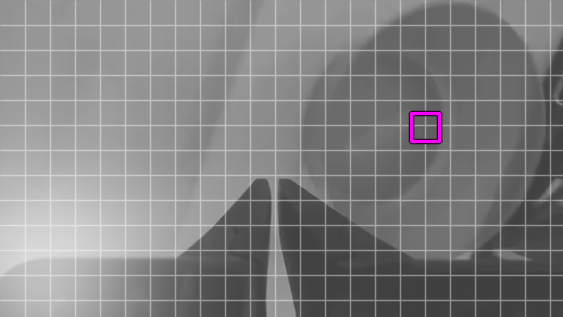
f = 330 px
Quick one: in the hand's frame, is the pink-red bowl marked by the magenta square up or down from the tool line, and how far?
up by 0.5 centimeters
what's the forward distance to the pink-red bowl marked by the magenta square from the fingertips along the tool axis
approx. 6.1 centimeters
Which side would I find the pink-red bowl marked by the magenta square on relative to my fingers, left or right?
right
